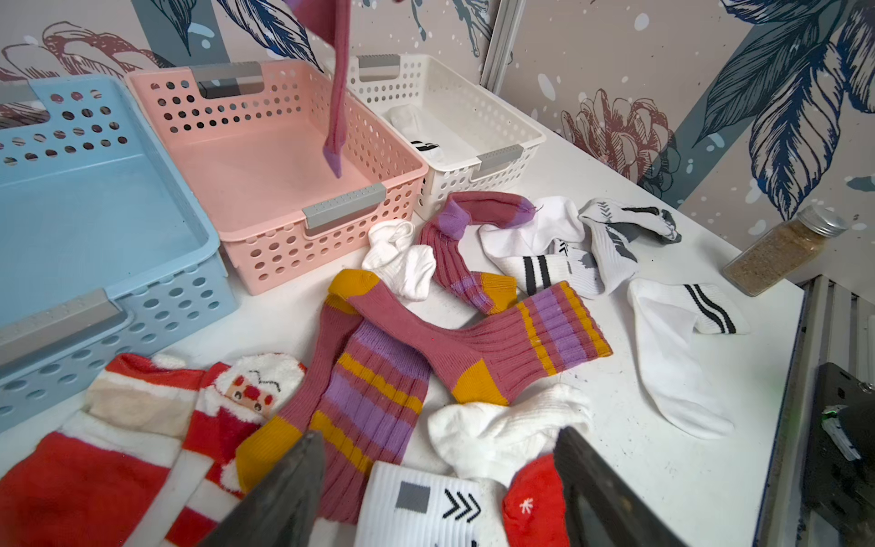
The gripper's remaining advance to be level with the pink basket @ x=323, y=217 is 192 millimeters.
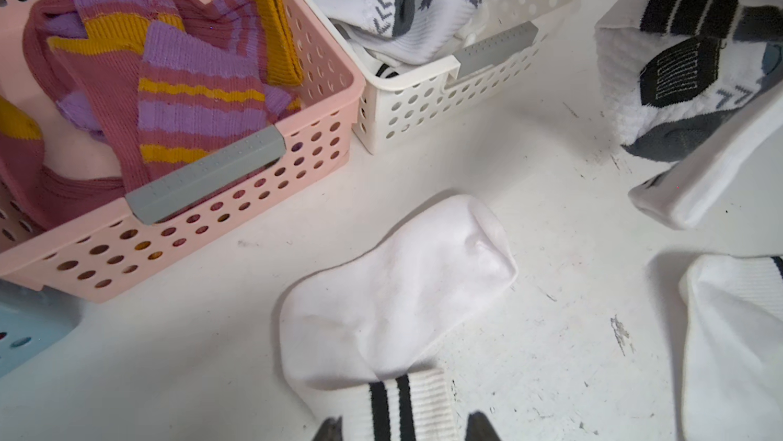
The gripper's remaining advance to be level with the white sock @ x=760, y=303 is 166 millimeters.
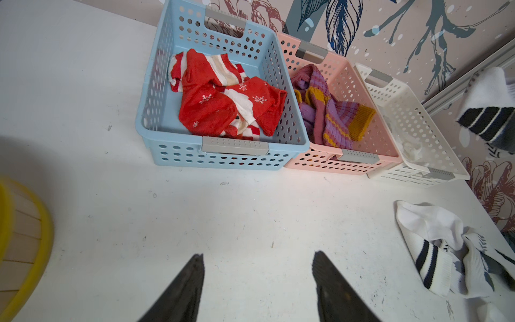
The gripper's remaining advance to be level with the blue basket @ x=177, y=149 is 134 millimeters.
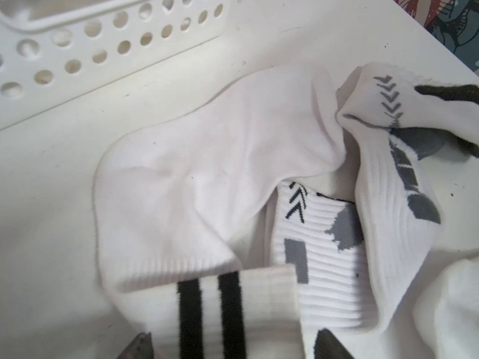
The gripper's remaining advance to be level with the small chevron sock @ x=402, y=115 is 112 millimeters.
